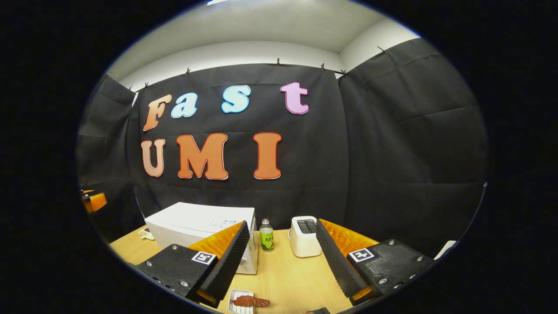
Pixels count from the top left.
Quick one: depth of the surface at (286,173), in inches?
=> 34.9in
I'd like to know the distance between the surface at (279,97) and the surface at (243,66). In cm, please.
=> 44.1cm
